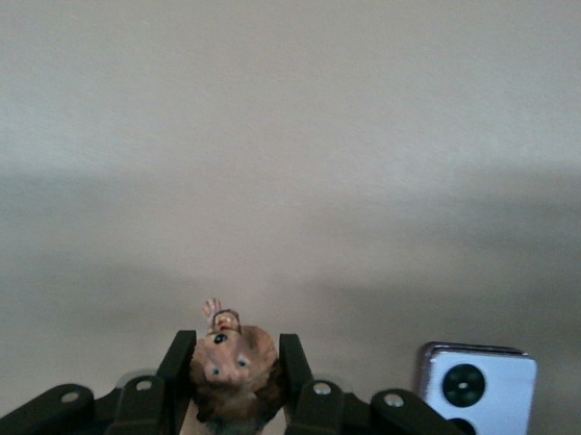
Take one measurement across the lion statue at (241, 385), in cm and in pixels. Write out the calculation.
True span ~ 2.9 cm
Endpoints: (191, 380), (282, 390)
Span in the image = sqrt((282 - 191)**2 + (390 - 380)**2) = 92 px
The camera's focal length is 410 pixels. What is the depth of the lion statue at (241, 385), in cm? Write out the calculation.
Distance from the camera = focal length * true span / span in the image = 410 * 2.9 / 92 = 12.9 cm
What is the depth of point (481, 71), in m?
0.267
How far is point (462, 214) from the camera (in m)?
0.277
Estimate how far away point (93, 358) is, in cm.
28.5
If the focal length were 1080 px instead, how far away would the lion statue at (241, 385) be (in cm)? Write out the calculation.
Distance from the camera = focal length * true span / span in the image = 1080 * 2.9 / 92 = 34.0 cm
